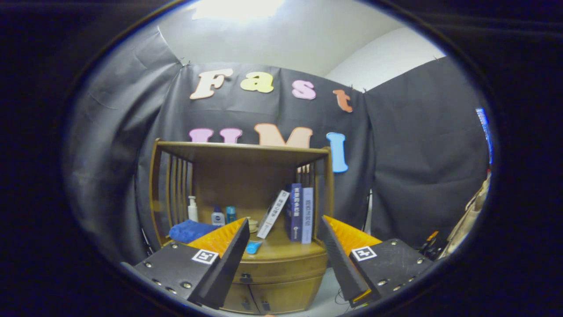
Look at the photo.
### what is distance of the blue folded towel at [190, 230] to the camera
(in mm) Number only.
360

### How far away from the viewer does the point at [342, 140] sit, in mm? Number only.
941

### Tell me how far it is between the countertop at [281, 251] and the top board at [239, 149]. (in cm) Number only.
39.6

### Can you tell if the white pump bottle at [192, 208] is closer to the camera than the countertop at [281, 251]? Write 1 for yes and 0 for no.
0

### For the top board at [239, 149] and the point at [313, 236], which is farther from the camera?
point at [313, 236]

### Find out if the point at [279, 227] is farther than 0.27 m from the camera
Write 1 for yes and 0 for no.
1

